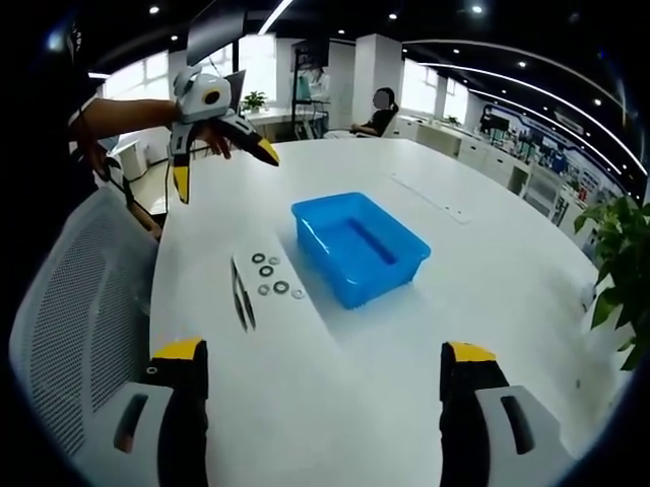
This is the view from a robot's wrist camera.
> which of the spot at pixel (466, 239) and the spot at pixel (164, 175) does the camera see from farther away
the spot at pixel (164, 175)
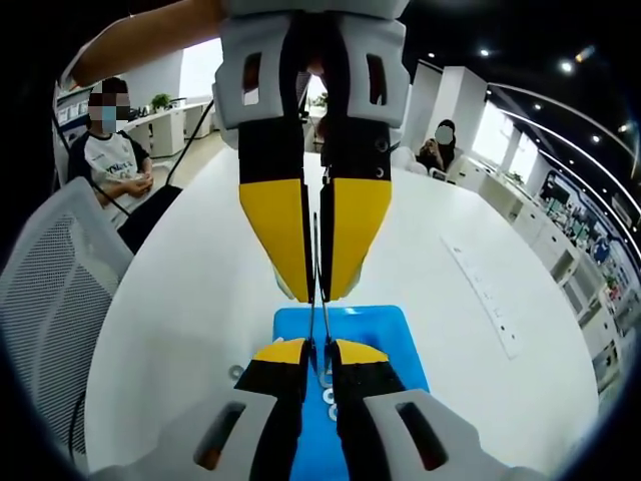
> which of the spot at pixel (395, 190) and the spot at pixel (376, 137) does the camera see from farther away
the spot at pixel (395, 190)
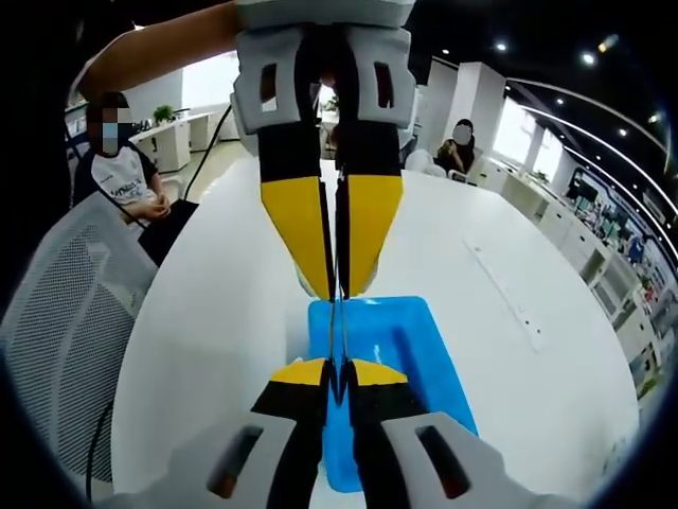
> which of the spot at pixel (436, 161) and the spot at pixel (487, 124) does the camera see from farther away
the spot at pixel (487, 124)
